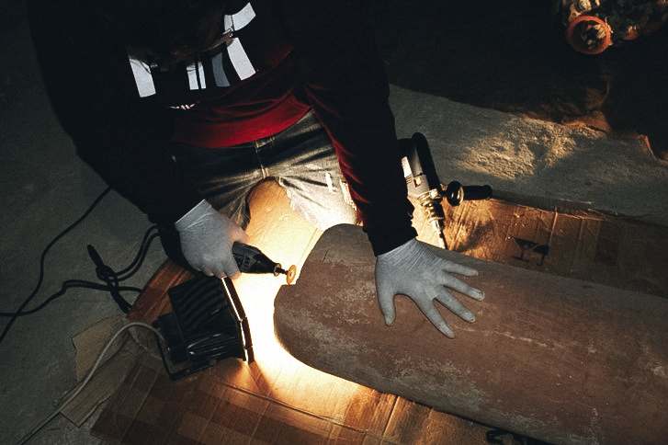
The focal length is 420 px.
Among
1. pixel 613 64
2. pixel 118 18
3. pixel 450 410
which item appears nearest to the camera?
pixel 118 18

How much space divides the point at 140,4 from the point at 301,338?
2.52 ft

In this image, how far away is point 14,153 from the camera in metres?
2.24

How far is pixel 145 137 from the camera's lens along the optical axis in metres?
1.21

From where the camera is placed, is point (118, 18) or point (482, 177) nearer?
point (118, 18)

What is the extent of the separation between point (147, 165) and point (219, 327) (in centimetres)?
54

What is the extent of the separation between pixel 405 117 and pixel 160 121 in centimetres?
110

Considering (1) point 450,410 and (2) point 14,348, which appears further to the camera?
(2) point 14,348

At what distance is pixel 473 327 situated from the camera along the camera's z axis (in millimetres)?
900

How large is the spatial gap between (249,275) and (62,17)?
0.96 meters

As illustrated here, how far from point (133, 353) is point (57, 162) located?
1269mm

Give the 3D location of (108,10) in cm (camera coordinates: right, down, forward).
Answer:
(-41, -39, 76)

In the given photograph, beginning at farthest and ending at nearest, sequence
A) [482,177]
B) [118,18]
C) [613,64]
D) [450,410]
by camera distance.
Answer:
[613,64] > [482,177] > [450,410] > [118,18]

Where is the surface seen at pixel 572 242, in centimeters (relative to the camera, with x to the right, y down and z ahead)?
(83, 7, 144)

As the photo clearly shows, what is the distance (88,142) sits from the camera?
1185 mm

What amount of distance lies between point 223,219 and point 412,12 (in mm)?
1809

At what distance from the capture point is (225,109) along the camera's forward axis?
1.24 metres

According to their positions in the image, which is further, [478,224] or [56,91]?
[478,224]

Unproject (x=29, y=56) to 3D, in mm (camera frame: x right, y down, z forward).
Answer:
(-1915, -1044, 2615)

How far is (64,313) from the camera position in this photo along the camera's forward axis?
1.71 m

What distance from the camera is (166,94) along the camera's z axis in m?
1.14

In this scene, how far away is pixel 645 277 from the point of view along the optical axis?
135 cm

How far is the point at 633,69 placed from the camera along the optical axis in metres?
2.00
